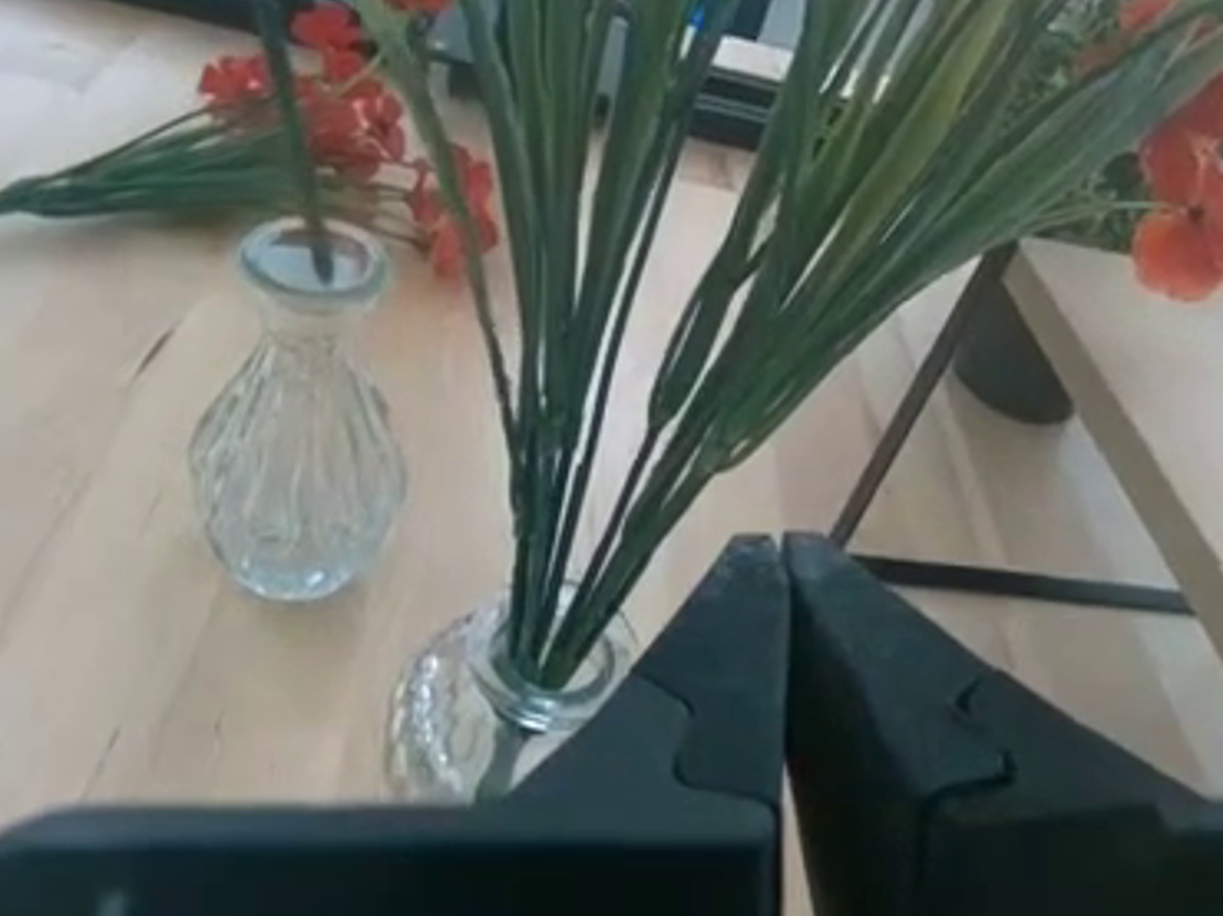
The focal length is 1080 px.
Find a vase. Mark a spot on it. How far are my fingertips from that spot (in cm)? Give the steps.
Where the fingertips would meet: pixel (779, 598), depth ≈ 10.9 cm
Vase: pixel (299, 467), depth ≈ 30.9 cm
Forward = object depth - fingertip depth = 30.9 - 10.9 = 20.0 cm
Right of the fingertips ≈ -11.9 cm
Down from the fingertips ≈ -0.3 cm
Straight-line distance = √(forward² + right² + down²) = √(20.0² + (-11.9)² + (-0.3)²) = 23.3 cm
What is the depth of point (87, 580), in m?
0.311
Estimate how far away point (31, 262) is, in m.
0.406
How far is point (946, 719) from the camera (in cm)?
6.8
